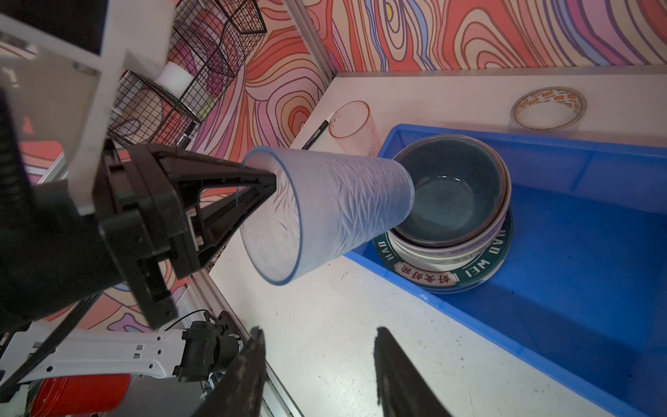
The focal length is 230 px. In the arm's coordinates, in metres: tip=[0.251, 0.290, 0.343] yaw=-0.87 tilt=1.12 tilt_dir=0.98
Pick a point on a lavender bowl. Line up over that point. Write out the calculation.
Lavender bowl: pixel (499, 223)
Spot straight below the gripper: (431, 361)
Offset right in the picture ≈ 0.117 m
Offset up in the picture ≈ 0.115 m
Picture right, in the arm's axes = (cos(yaw), sin(yaw)) = (cos(-0.87), sin(-0.87)) = (0.645, -0.764)
Picture up, in the arm's axes = (-sin(yaw), cos(yaw)) = (0.764, 0.645)
Move = offset right × picture right + offset up × picture up = 0.117 × (0.645, -0.764) + 0.115 × (0.764, 0.645) = (0.163, -0.015) m
New position = tip + move = (0.251, 0.290) + (0.163, -0.015) = (0.414, 0.275) m
Length of the move = √(0.163² + (-0.015)²) = 0.164 m
Lined up before the move (within 0.02 m)? 0.164 ≥ 0.02, so no
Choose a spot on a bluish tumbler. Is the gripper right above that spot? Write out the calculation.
Bluish tumbler: pixel (342, 202)
Spot straight below the gripper: (431, 361)
Offset right in the picture ≈ 0.006 m (measured parallel to the ground, though from here the point appears left of the landing spot)
Offset up in the picture ≈ 0.074 m
Picture right, in the arm's axes = (cos(yaw), sin(yaw)) = (cos(-0.87), sin(-0.87)) = (0.645, -0.764)
Picture up, in the arm's axes = (-sin(yaw), cos(yaw)) = (0.764, 0.645)
Move = offset right × picture right + offset up × picture up = 0.006 × (0.645, -0.764) + 0.074 × (0.764, 0.645) = (0.060, 0.043) m
New position = tip + move = (0.251, 0.290) + (0.060, 0.043) = (0.311, 0.333) m
Length of the move = √(0.060² + 0.043²) = 0.074 m
Lined up (within 0.02 m)? 0.074 ≥ 0.02, so no
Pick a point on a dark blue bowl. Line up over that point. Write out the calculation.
Dark blue bowl: pixel (458, 187)
Spot straight below the gripper: (431, 361)
Offset right in the picture ≈ 0.099 m
Offset up in the picture ≈ 0.191 m
Picture right, in the arm's axes = (cos(yaw), sin(yaw)) = (cos(-0.87), sin(-0.87)) = (0.645, -0.764)
Picture up, in the arm's axes = (-sin(yaw), cos(yaw)) = (0.764, 0.645)
Move = offset right × picture right + offset up × picture up = 0.099 × (0.645, -0.764) + 0.191 × (0.764, 0.645) = (0.210, 0.048) m
New position = tip + move = (0.251, 0.290) + (0.210, 0.048) = (0.461, 0.338) m
Length of the move = √(0.210² + 0.048²) = 0.215 m
Lined up before the move (within 0.02 m)? 0.215 ≥ 0.02, so no
